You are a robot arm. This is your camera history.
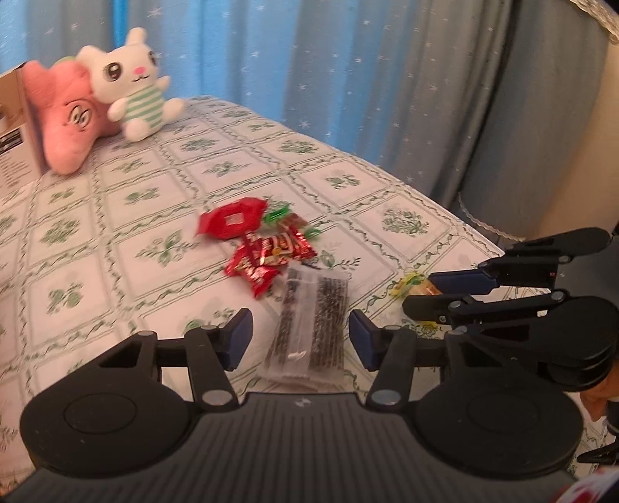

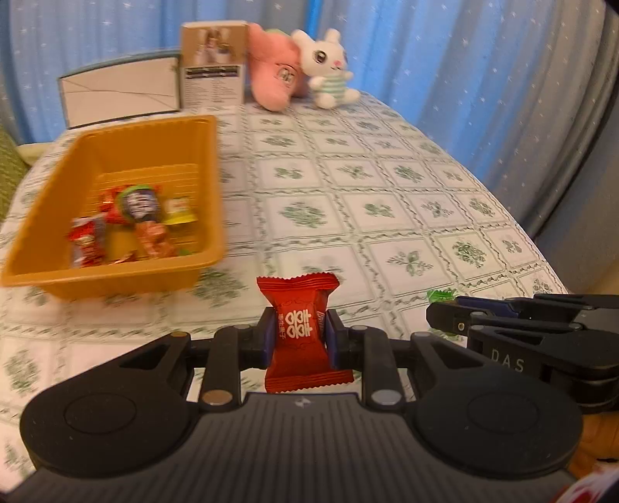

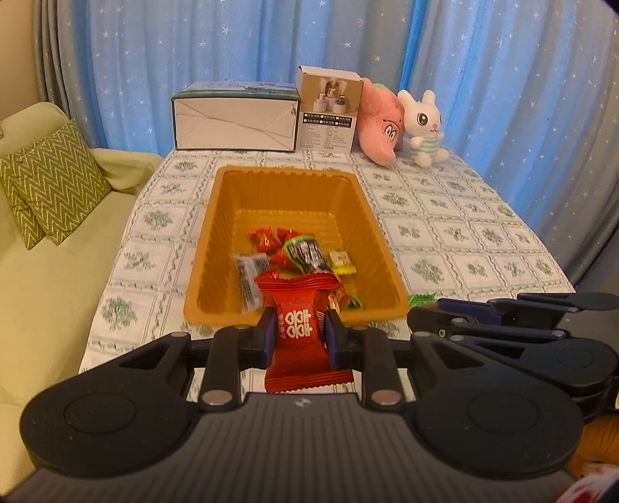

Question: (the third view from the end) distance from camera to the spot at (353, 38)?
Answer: Estimated at 62.4 centimetres.

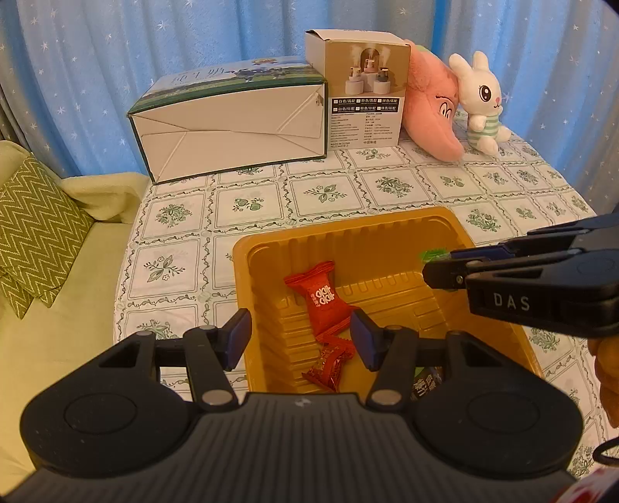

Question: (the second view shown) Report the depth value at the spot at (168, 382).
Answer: It's 6.4 centimetres away.

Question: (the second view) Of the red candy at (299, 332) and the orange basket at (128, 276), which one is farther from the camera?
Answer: Farther: the orange basket

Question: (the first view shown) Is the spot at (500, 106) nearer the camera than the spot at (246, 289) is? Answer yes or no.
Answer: No

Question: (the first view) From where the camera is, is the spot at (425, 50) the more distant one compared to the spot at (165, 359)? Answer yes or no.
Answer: Yes

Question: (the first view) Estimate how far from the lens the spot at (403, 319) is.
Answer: About 19.2 centimetres.

